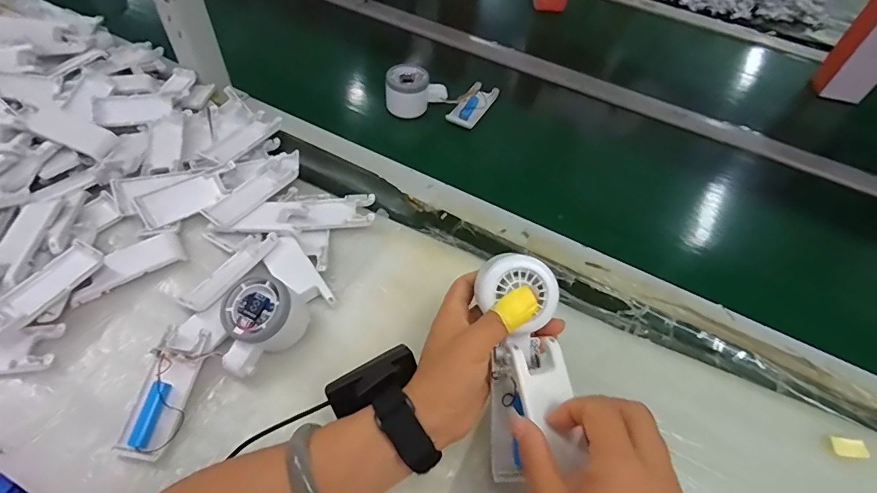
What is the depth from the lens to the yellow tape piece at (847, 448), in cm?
39.5
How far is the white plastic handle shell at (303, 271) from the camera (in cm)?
45.9
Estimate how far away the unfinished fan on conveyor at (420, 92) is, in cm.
66.4
